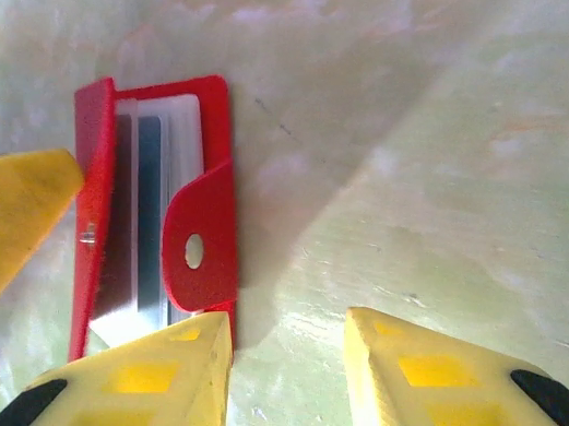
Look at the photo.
In the gripper frame, the vertical correction needed to align with the card holder at (x=213, y=153) is 1 cm up.
From the fingertips, the distance to the blue credit card at (x=150, y=197) comes to 8 cm.
With the gripper as reference, the card holder at (x=213, y=153) sits to the left.
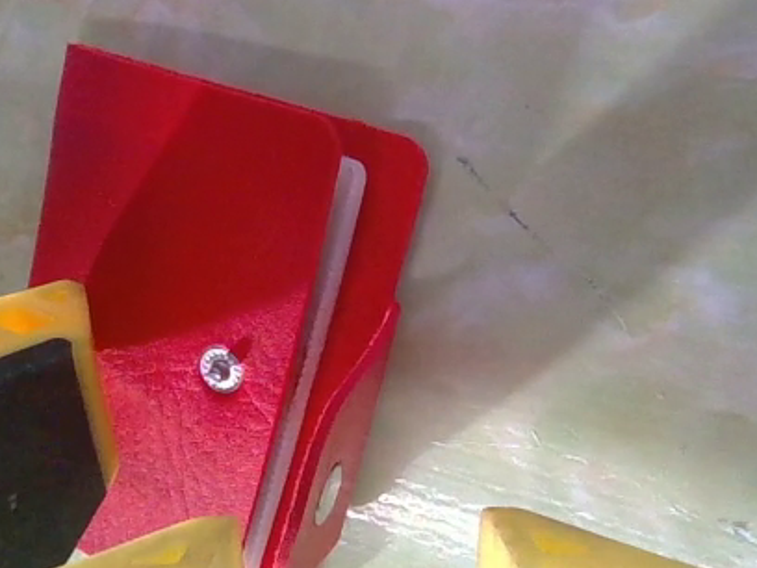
In the gripper frame, the vertical correction needed to align with the wallet at (x=193, y=208) is 2 cm up.
With the gripper as reference, the wallet at (x=193, y=208) sits to the left.
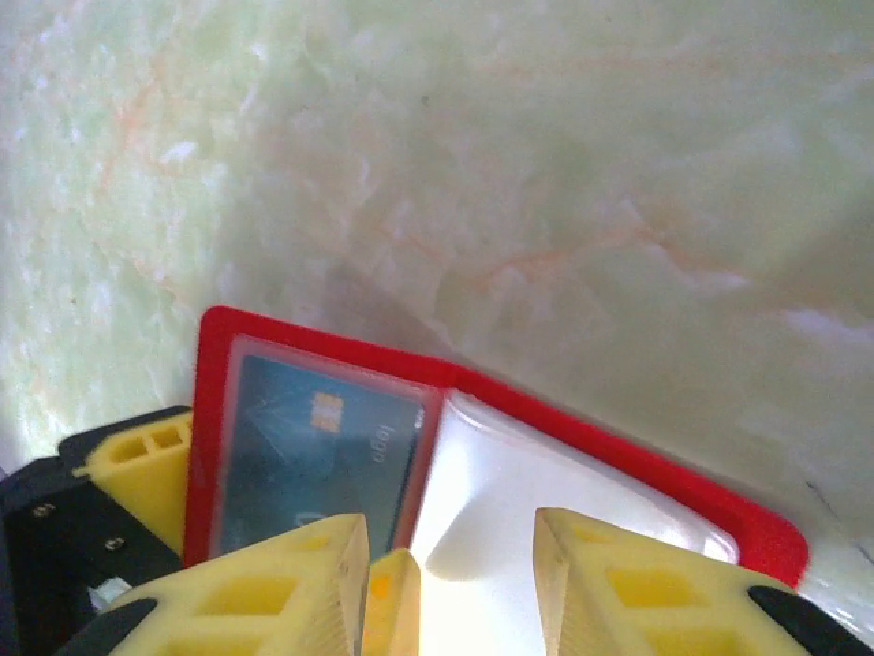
With the gripper as reference, the white pages at (x=546, y=479) sits to the right.
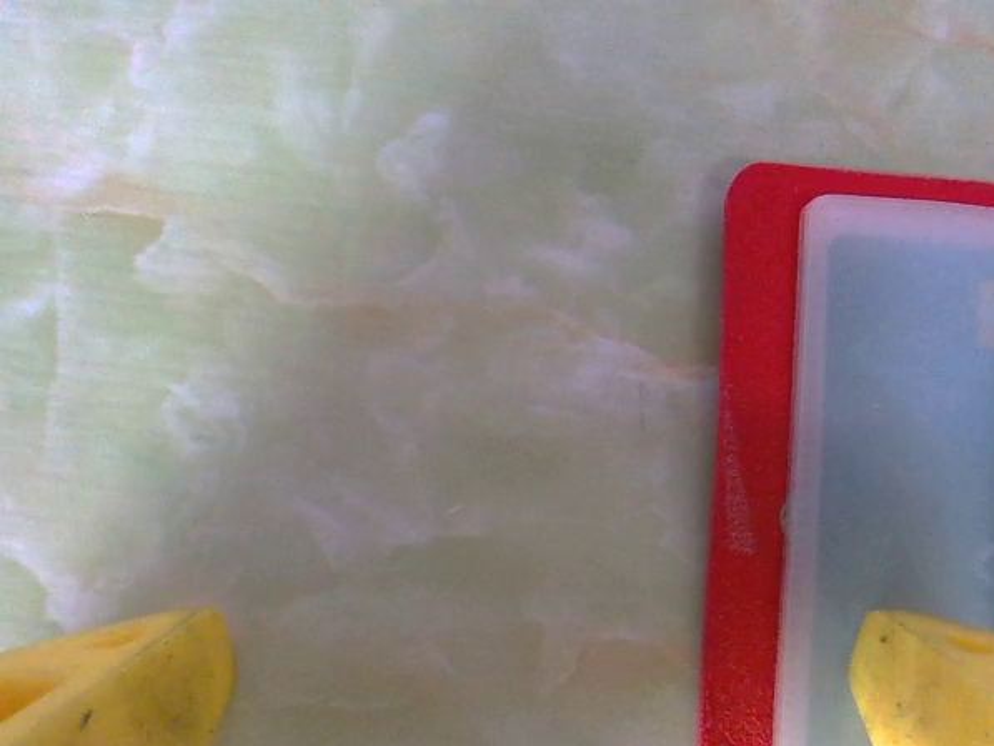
With the gripper as reference, the small flat red wallet at (x=741, y=500) sits to the right.
